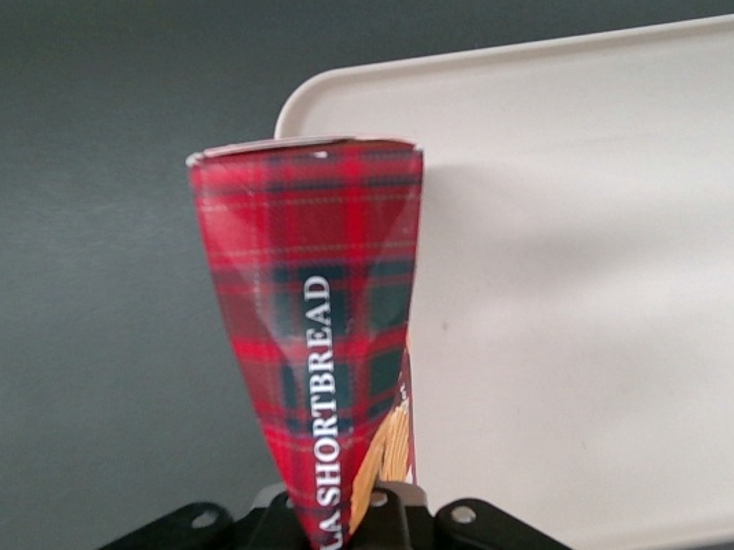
depth from camera for pixel 618,250
A. 139 mm
B. 265 mm
C. 73 mm
B.
depth from camera for pixel 653,505
A. 431 mm
B. 279 mm
B.
depth from camera for pixel 697,387
A. 898 mm
B. 273 mm
C. 495 mm
B.
depth from camera for pixel 65,414
A. 272 mm
B. 152 mm
C. 48 mm
D. 85 mm
A.
depth from camera for pixel 294,432
A. 321 mm
B. 95 mm
C. 214 mm
D. 143 mm
B.
